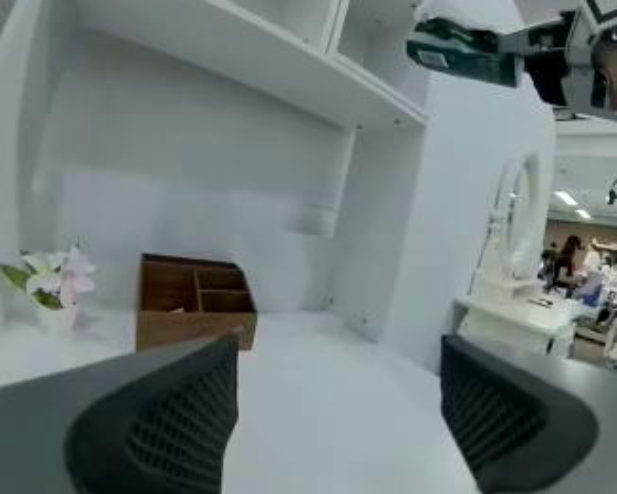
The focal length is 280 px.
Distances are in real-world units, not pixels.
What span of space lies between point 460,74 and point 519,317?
3.595ft

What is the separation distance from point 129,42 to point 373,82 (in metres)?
0.482

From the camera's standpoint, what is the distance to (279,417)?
35.3 centimetres

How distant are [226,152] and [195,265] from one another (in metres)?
0.254

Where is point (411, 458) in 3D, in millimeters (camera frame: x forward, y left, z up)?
(302, -118, -263)

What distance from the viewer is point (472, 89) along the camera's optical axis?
958 mm

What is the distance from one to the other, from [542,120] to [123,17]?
2304mm

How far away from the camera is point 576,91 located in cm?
20.4

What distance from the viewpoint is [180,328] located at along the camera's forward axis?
1.412 feet

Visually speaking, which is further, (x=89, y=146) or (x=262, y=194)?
(x=262, y=194)

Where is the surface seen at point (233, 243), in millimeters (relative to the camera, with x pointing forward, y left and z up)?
(652, 171, 7)

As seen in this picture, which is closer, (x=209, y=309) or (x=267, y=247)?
(x=209, y=309)

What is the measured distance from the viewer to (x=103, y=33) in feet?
1.284

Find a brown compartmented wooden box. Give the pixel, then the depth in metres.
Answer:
[195,301], 0.480 metres

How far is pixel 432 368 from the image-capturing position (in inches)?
49.55

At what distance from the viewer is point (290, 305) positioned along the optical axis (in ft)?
2.434

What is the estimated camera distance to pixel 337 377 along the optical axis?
0.475 m

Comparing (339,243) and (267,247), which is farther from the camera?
(339,243)
